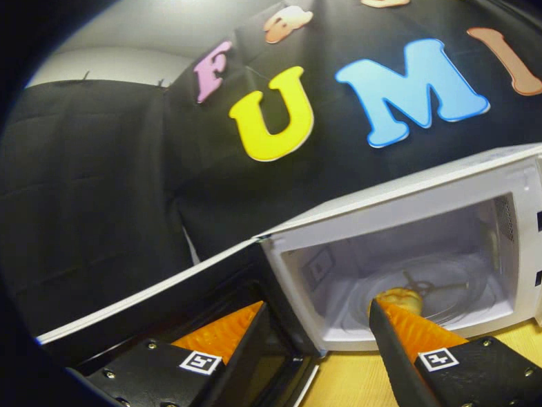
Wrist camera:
Next: the wooden table at 349,383 or pixel 316,117, which is closer to the camera? the wooden table at 349,383
Is it pixel 213,157 or pixel 257,251 that's farther from the camera? pixel 213,157
Work out whether pixel 414,247 or pixel 165,89 is the more distant one. pixel 165,89
